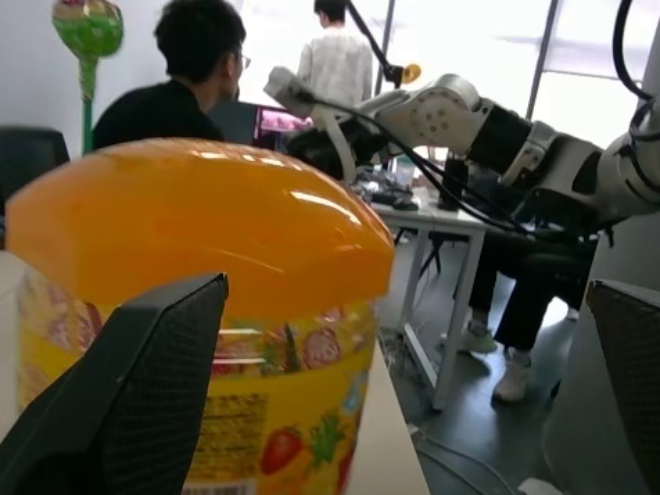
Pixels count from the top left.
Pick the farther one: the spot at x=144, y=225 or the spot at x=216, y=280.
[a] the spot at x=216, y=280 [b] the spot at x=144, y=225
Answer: [b]
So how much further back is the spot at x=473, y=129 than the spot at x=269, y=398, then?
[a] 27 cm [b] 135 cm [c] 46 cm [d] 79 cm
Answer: [a]
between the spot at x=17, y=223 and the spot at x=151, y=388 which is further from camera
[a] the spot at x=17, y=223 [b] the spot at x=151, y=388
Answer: [a]
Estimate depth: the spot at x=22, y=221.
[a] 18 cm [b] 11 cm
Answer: [a]
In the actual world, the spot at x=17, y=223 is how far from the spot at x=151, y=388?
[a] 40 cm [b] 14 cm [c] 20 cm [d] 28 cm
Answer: [b]
